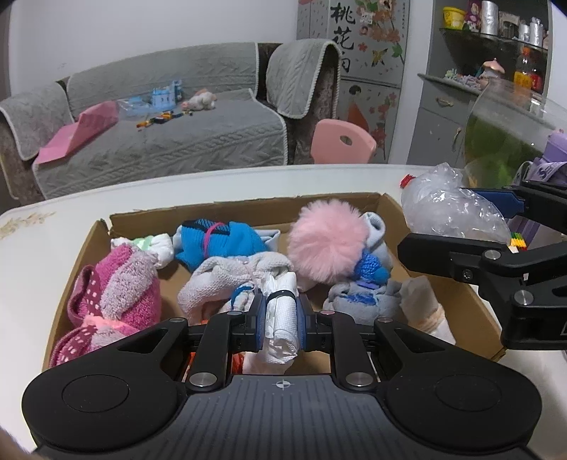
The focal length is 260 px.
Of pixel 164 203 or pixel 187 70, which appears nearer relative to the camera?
pixel 164 203

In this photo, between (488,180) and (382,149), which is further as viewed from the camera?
(382,149)

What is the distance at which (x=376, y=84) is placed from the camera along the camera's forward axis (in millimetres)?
1167

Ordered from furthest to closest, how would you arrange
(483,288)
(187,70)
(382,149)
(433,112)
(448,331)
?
(382,149), (187,70), (433,112), (448,331), (483,288)

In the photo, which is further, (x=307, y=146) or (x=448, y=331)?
(x=307, y=146)

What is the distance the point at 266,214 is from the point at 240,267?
10.5 centimetres

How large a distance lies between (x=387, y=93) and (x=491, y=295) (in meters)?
1.50

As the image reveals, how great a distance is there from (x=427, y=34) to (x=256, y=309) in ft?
4.97

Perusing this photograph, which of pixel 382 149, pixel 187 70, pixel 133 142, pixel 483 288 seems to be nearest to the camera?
pixel 483 288

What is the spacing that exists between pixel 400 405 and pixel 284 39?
1816mm

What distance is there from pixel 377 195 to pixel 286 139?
2.696 ft

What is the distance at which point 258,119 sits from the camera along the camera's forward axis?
1001 millimetres

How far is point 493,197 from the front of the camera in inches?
5.15

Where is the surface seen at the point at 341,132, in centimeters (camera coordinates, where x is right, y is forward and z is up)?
(18.0, 76.9, 34.0)

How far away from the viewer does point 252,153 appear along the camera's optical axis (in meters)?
1.03

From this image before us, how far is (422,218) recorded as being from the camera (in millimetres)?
113

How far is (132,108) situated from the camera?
1.03 metres

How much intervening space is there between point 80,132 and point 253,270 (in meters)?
1.10

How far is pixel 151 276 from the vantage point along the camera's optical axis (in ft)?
0.54

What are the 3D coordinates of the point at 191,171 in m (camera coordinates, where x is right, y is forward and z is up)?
(-0.371, 1.005, 0.285)

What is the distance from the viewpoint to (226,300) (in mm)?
180

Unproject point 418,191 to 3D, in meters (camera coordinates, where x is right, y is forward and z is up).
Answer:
(0.070, 0.125, 0.026)

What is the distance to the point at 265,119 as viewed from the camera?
39.44 inches
